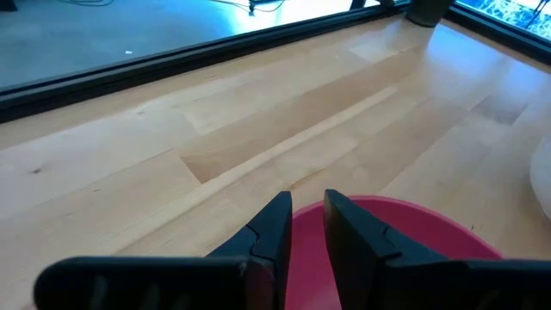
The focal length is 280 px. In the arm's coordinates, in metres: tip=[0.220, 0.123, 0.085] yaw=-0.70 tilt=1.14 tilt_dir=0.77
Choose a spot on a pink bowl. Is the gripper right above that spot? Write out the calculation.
Pink bowl: at (429, 228)
Spot straight below the gripper: (262, 294)
Gap right in the image ≈ 0.073 m
Gap up in the image ≈ 0.010 m
Image right, in the arm's axes = (cos(yaw), sin(yaw)) = (cos(-0.70), sin(-0.70)) = (0.765, -0.644)
Image up, in the arm's axes = (-sin(yaw), cos(yaw)) = (0.644, 0.765)
Move = gap right · image right + gap up · image up = 0.073 · (0.765, -0.644) + 0.010 · (0.644, 0.765) = (0.062, -0.039) m
Target = tip + move = (0.220, 0.123) + (0.062, -0.039) = (0.282, 0.084) m
Length of the move = √(0.062² + (-0.039)²) = 0.073 m
Lined up (within 0.02 m)? 0.073 ≥ 0.02, so no
